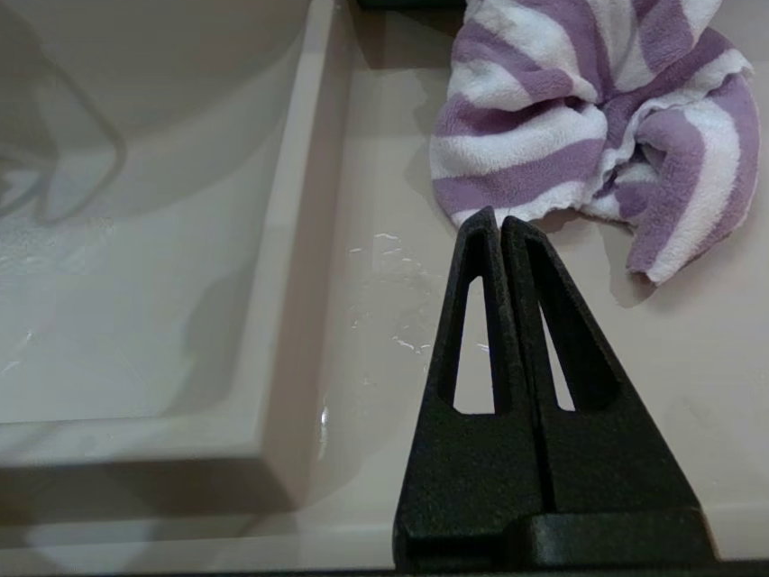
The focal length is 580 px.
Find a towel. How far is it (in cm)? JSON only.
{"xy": [598, 123], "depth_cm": 30.7}
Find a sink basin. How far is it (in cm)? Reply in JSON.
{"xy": [113, 107], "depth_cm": 41.4}
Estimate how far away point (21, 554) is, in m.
0.229
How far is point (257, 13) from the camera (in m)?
0.379
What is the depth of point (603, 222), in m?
0.318
